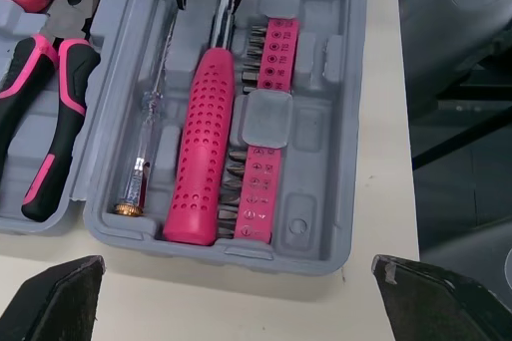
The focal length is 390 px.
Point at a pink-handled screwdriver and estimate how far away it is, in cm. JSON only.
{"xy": [192, 216], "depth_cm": 17.1}
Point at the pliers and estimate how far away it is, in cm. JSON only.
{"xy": [61, 42], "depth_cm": 21.4}
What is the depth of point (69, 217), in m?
0.181
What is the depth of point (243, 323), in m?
0.176
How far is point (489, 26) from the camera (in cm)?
32.1
